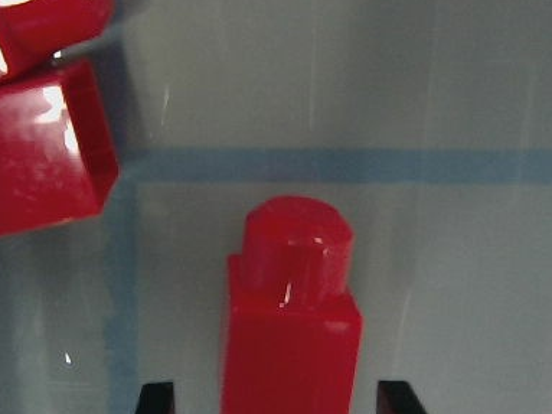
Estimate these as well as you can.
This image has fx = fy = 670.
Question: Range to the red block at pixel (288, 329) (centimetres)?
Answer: Its depth is about 15 centimetres.

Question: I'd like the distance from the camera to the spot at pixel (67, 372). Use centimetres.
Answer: I'd estimate 19 centimetres.

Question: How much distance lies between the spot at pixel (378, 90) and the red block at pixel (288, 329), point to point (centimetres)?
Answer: 7 centimetres or so.

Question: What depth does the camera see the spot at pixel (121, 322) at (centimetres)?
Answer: The spot at pixel (121, 322) sits about 19 centimetres away.

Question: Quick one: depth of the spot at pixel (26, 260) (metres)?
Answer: It's about 0.18 metres away.

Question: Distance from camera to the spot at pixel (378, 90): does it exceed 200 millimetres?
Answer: no

